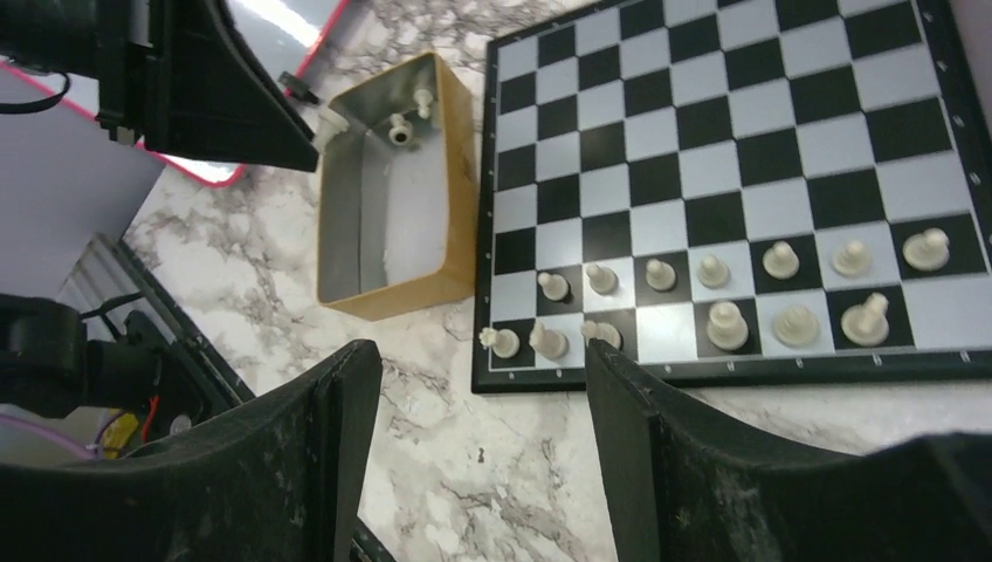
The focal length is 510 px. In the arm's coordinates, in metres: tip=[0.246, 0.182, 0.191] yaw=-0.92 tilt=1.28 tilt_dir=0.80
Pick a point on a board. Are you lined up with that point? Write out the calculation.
Board: pixel (714, 128)
Where the gripper would land if it went straight down: (619, 412)
Offset right in the picture ≈ 0.074 m
Offset up in the picture ≈ 0.161 m
Picture right, in the arm's axes = (cos(yaw), sin(yaw)) = (cos(-0.92), sin(-0.92)) = (0.606, -0.796)
Picture up, in the arm's axes = (-sin(yaw), cos(yaw)) = (0.796, 0.606)
Move = offset right × picture right + offset up × picture up = 0.074 × (0.606, -0.796) + 0.161 × (0.796, 0.606) = (0.173, 0.039) m
New position = tip + move = (0.246, 0.182) + (0.173, 0.039) = (0.419, 0.221) m
Distance to move = √(0.173² + 0.039²) = 0.177 m
Lined up (within 0.02 m)? 0.177 ≥ 0.02, so no
